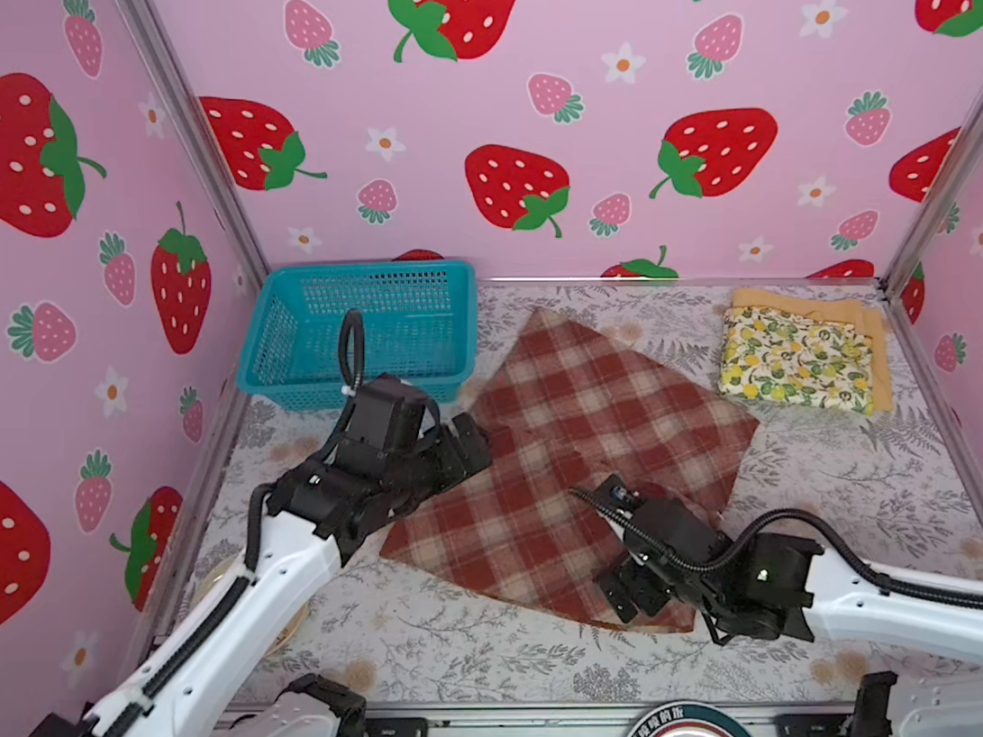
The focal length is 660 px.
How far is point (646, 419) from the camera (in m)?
1.04
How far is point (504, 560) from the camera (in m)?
0.88
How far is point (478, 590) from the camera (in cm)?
87.1
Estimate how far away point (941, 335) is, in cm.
113.7
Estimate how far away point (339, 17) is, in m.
0.91
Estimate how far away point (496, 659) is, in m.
0.82
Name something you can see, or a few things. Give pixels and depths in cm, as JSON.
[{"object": "lemon print skirt", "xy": [816, 364], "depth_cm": 107.9}, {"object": "yellow skirt", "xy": [849, 313], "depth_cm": 118.2}]
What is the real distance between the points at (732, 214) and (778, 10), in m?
0.35
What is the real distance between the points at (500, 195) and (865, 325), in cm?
68.4
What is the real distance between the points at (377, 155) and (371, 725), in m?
0.82
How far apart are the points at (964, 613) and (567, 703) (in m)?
0.49
